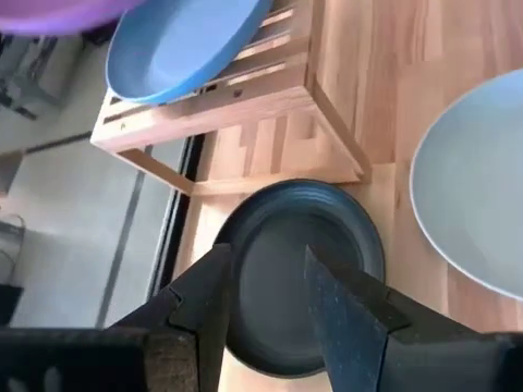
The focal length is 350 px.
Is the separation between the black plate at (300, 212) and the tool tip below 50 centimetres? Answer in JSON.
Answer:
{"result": true}
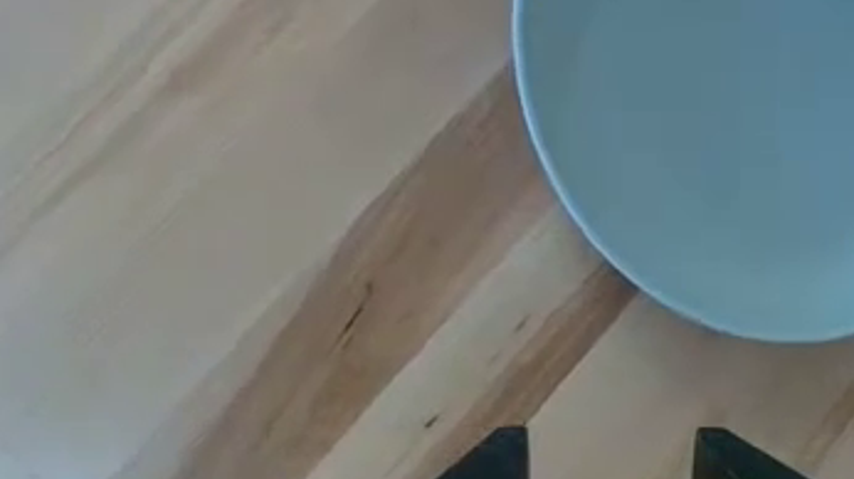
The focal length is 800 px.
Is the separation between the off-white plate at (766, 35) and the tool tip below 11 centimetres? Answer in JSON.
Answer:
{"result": false}
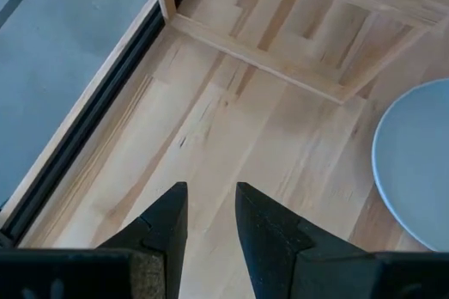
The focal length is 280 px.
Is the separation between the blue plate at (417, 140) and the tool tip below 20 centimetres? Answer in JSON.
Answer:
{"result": false}
